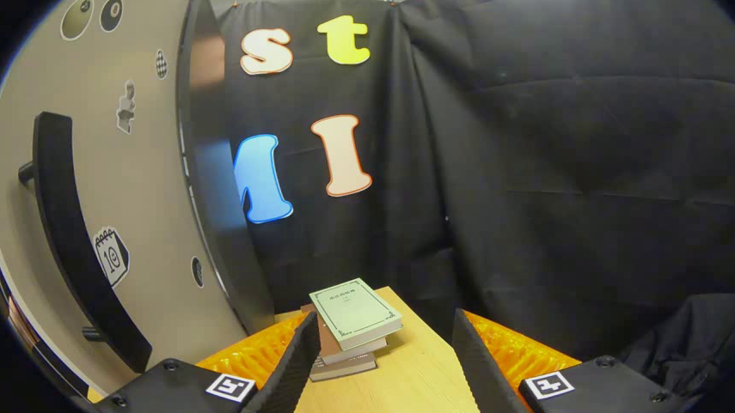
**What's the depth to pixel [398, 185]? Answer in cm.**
87.5

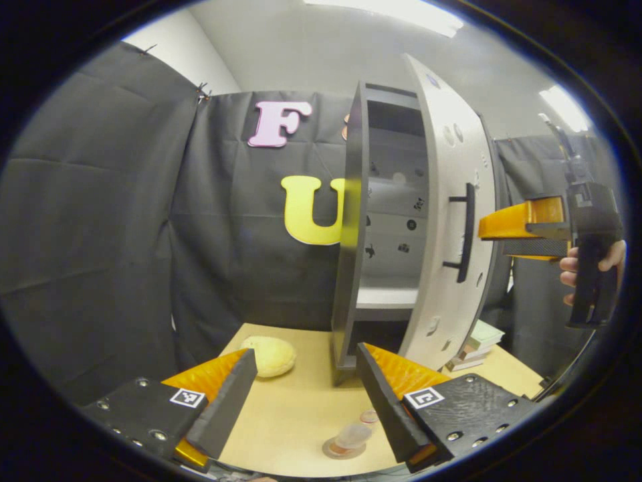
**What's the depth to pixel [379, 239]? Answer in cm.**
75.8

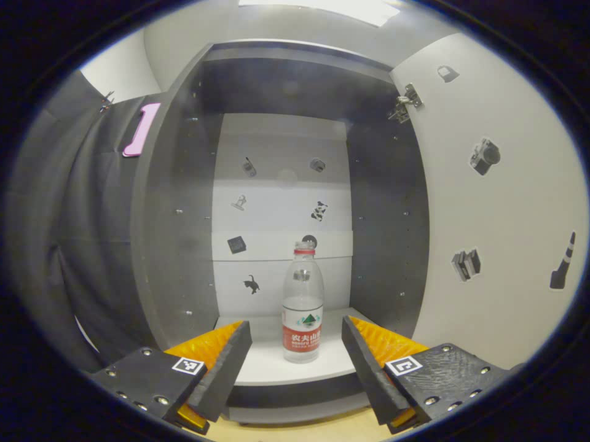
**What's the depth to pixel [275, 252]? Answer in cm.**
47.9

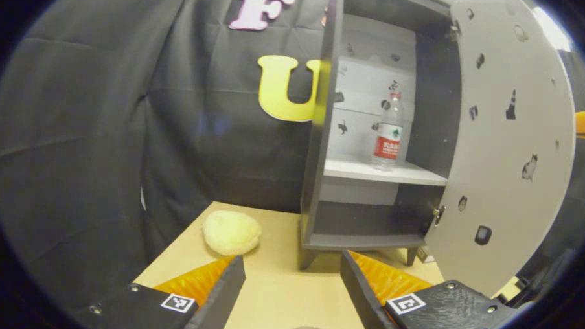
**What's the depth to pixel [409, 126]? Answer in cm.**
69.5

